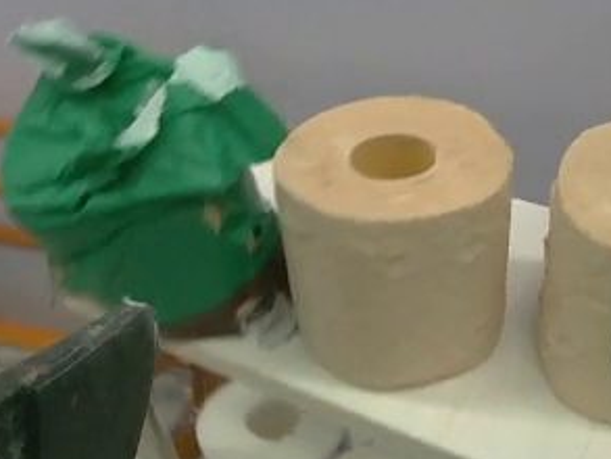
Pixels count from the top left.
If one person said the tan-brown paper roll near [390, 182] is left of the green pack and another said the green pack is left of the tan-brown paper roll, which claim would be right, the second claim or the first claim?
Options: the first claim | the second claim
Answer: the second claim
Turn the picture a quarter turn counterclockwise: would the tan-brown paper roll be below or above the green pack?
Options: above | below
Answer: above
